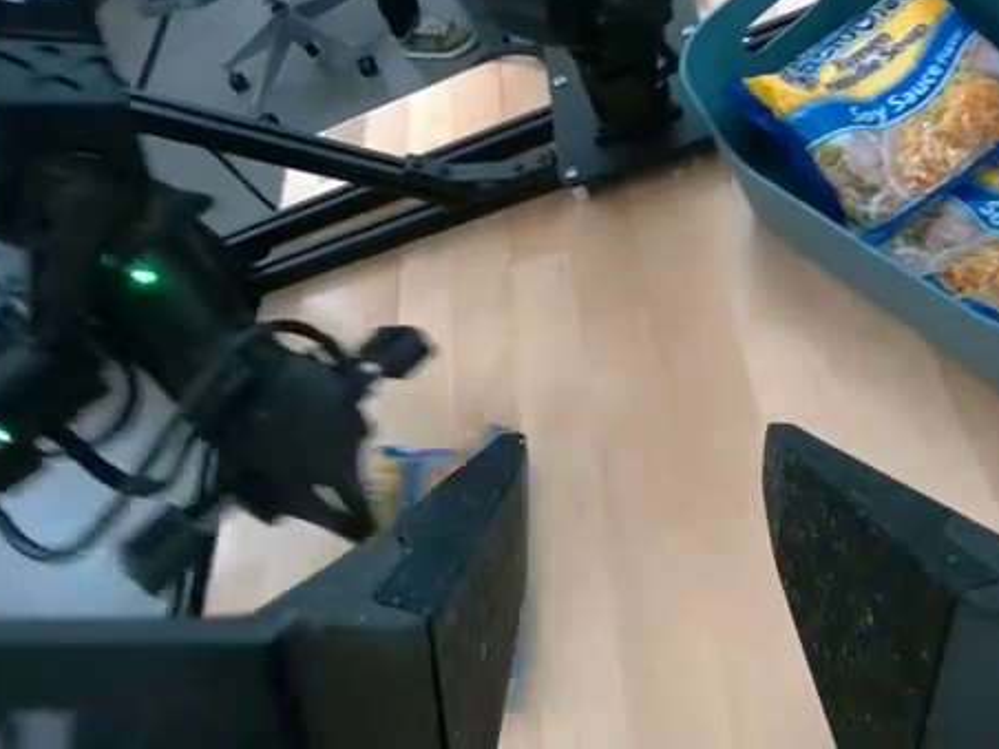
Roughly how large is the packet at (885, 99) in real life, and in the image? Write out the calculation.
Actual span ≈ 11.8 cm
Edge pixels: (794, 172), (973, 31)
Span in pixels = √((973 - 794)² + (172 - 31)²) = 228 px
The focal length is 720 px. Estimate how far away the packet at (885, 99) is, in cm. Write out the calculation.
Distance from the camera = focal length × actual span / span in pixels = 720 × 11.8 / 228 = 37.3 cm
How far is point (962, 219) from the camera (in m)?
0.376
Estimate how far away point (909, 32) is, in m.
0.385
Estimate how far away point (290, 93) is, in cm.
262.9
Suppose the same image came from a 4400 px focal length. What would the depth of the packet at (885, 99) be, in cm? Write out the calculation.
Distance from the camera = focal length × actual span / span in pixels = 4400 × 11.8 / 228 = 227.7 cm
